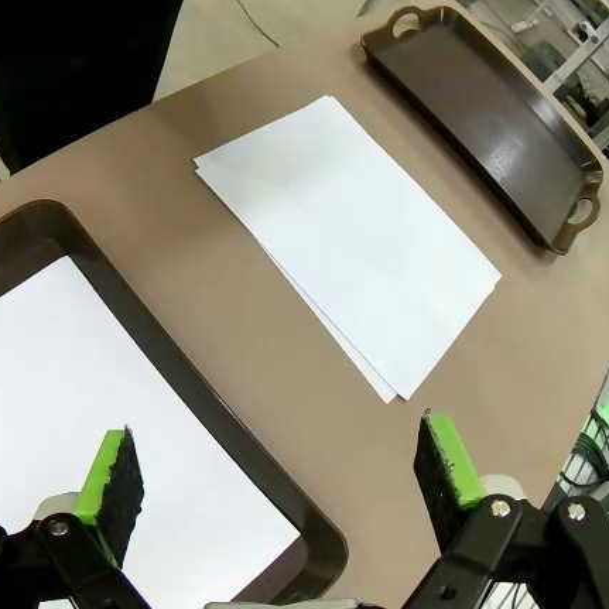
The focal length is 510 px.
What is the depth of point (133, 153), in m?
0.47
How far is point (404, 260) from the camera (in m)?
0.51
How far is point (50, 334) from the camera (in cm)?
38.0
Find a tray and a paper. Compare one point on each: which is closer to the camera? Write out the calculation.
Tray: at (454, 75), depth ≈ 67.6 cm
Paper: at (397, 277), depth ≈ 50.2 cm
Depths: 50.2 < 67.6
Answer: paper
